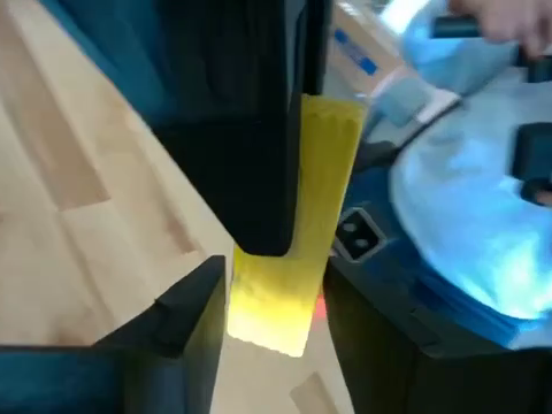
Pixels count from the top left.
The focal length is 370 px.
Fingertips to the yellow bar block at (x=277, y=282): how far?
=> 13 millimeters
